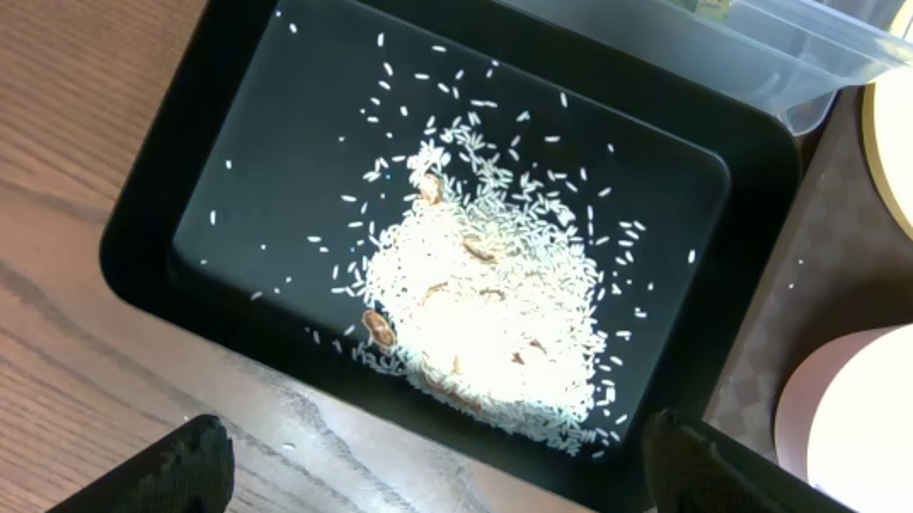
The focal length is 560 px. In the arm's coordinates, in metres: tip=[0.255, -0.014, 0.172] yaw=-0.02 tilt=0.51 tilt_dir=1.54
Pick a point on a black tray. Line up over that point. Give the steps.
Black tray: pixel (699, 171)
Where the gripper would land: (428, 333)
Gap right in the picture ≈ 0.135 m
Gap up in the picture ≈ 0.082 m
Picture right, in the arm's axes = (cos(yaw), sin(yaw)) = (cos(-0.02), sin(-0.02)) = (1.000, -0.020)
Picture up, in the arm's axes = (-sin(yaw), cos(yaw)) = (0.020, 1.000)
Move = gap right × picture right + gap up × picture up = 0.135 × (1.000, -0.020) + 0.082 × (0.020, 1.000) = (0.137, 0.079) m
Goal = tip + move = (0.255, -0.014) + (0.137, 0.079) = (0.392, 0.065) m
Length of the move = √(0.137² + 0.079²) = 0.158 m
Lined up already (within 0.02 m)? 0.158 ≥ 0.02, so no
